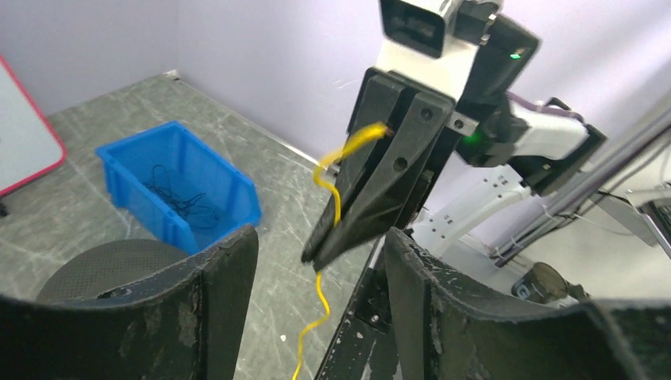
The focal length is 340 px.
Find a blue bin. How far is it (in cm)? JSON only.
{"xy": [187, 194], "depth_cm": 66.7}
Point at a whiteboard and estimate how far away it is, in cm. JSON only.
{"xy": [31, 146], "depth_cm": 54.7}
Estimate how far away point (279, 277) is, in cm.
62.1
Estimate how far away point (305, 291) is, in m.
0.620
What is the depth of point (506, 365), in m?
0.052
